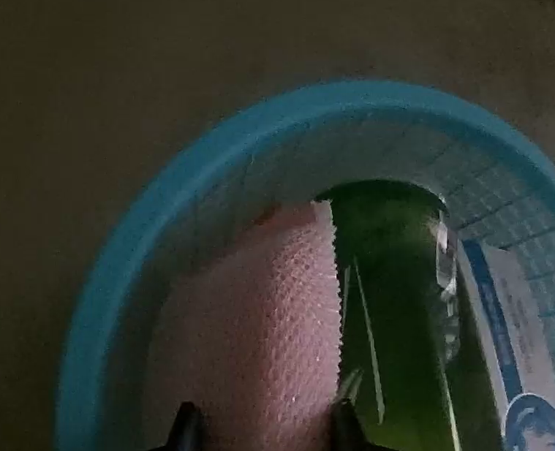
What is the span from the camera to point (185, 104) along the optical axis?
0.253 meters

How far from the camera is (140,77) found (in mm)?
251

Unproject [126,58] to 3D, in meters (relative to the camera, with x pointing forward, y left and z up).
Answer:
(0.252, 0.089, 0.104)

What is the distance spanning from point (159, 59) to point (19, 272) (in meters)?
0.147

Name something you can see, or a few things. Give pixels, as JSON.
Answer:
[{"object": "white-and-blue carton", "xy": [515, 338]}, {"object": "pink foam net sleeve", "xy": [259, 353]}, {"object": "green glass bottle", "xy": [398, 338]}, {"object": "blue mesh waste basket", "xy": [98, 294]}]

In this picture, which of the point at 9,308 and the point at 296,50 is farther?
the point at 296,50

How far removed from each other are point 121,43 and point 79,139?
7.0 cm

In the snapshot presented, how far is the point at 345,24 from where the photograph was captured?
302mm

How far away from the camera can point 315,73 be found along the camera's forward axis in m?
0.281

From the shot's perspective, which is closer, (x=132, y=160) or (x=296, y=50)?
(x=132, y=160)

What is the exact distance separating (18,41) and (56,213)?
0.125 metres

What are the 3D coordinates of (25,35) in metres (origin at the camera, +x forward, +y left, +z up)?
(0.240, 0.157, 0.130)

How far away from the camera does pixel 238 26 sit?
27.7 centimetres

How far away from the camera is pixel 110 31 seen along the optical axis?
10.00 inches

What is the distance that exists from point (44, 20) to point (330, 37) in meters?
0.189

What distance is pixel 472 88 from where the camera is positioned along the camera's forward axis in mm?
322

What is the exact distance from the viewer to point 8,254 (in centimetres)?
20.8
